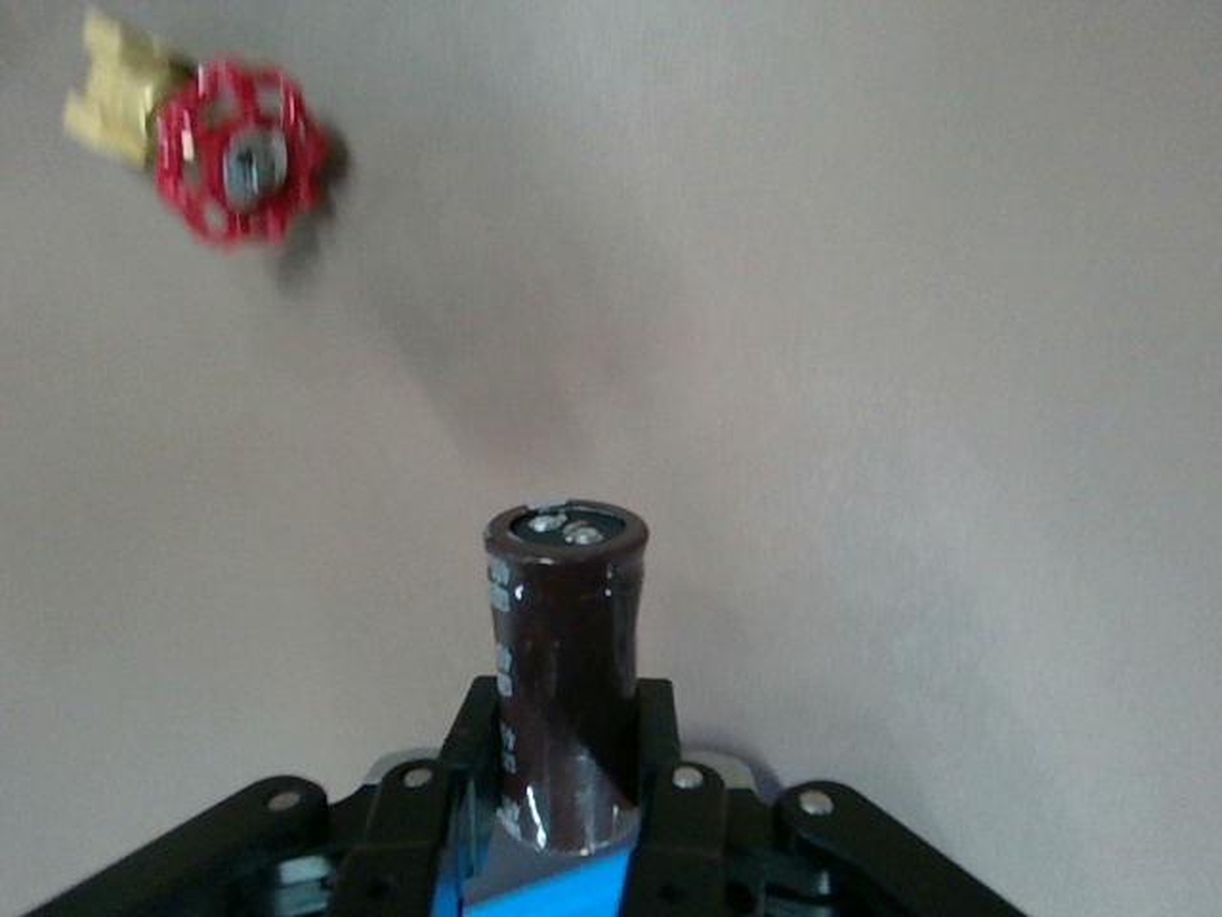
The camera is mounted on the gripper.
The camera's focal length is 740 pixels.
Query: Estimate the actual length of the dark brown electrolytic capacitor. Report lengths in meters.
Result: 0.068 metres.
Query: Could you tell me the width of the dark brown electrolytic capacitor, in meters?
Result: 0.025 metres.
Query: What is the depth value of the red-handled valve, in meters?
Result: 0.201 metres.
